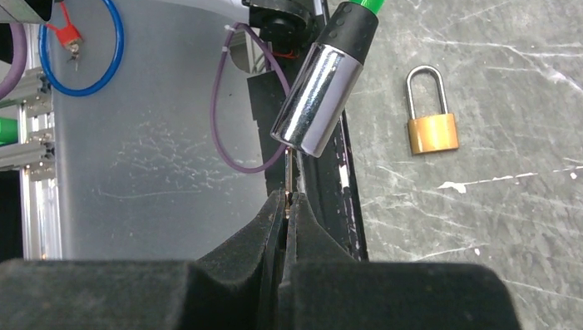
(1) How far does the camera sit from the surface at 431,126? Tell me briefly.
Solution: Looks like 44.5 cm.
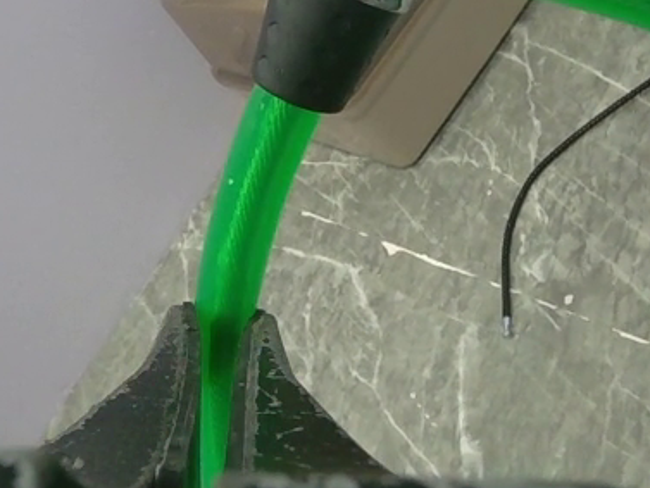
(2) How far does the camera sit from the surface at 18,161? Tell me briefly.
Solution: Looks like 69.9 cm.
